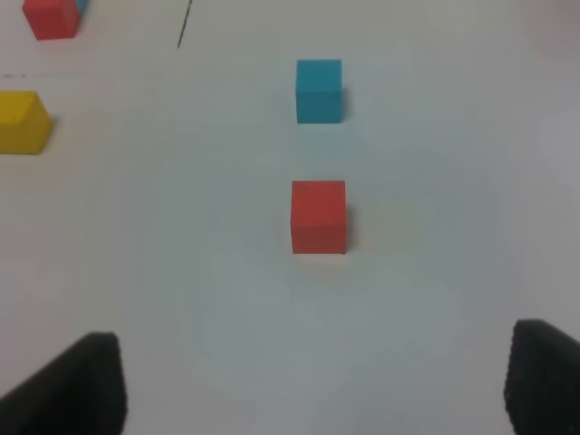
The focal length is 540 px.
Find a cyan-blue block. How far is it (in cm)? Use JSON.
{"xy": [318, 91], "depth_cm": 43.7}
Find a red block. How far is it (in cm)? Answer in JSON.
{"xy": [318, 215], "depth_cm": 36.1}
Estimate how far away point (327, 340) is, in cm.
34.8
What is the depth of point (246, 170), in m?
0.44
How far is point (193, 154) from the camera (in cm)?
44.9
